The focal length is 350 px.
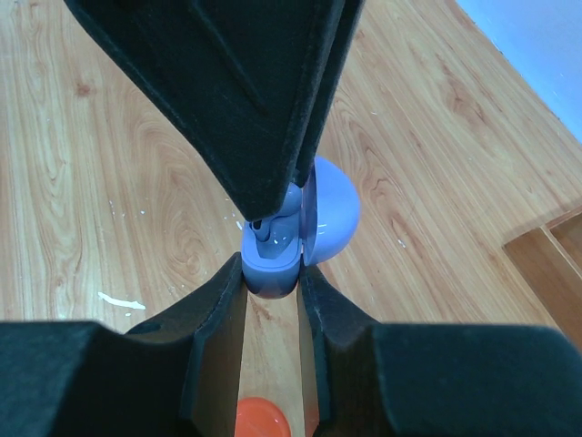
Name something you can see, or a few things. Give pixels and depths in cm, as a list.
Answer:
- pale lilac charging case (271, 261): 11.5 cm

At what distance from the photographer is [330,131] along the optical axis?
0.380 m

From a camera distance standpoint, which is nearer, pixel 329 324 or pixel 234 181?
pixel 329 324

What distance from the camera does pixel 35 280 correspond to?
9.58 inches

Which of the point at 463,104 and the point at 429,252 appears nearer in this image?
the point at 429,252

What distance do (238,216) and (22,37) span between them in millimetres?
281

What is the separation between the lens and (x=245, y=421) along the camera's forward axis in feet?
0.710

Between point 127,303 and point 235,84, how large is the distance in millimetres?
217

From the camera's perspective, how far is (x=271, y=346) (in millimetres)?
260

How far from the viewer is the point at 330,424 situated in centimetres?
6.5

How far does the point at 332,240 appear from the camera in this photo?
0.359 ft

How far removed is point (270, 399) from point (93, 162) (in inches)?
9.28

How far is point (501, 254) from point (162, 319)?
36.7 centimetres

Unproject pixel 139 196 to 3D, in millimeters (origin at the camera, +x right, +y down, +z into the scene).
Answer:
(-123, -16, 292)

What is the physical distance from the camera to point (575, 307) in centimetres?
31.1

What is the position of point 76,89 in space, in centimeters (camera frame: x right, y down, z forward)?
(-19.8, -11.8, 32.9)

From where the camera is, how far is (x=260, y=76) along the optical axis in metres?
0.081

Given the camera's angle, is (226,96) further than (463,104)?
No
